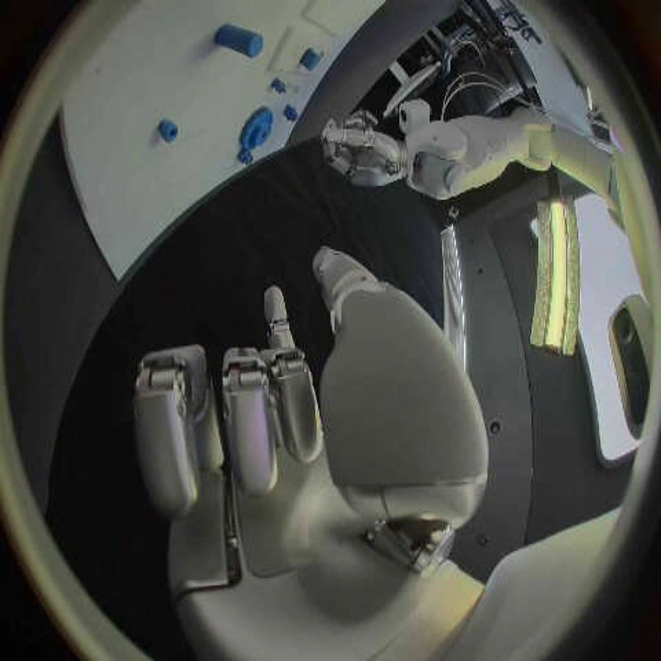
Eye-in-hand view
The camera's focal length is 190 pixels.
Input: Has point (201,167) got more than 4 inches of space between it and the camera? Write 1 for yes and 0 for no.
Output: 1
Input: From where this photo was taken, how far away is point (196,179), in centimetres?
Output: 19.6
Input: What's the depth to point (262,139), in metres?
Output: 0.231
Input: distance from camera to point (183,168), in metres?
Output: 0.160
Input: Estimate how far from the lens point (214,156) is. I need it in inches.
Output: 7.7
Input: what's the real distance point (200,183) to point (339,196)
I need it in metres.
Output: 1.149
